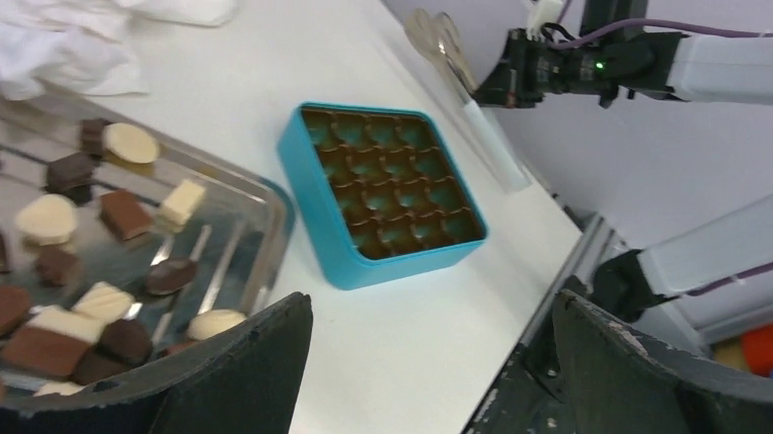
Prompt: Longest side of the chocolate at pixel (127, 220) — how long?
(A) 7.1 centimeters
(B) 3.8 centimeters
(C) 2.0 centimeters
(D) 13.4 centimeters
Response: (B)

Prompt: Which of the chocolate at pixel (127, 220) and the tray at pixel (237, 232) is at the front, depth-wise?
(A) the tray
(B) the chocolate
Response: (B)

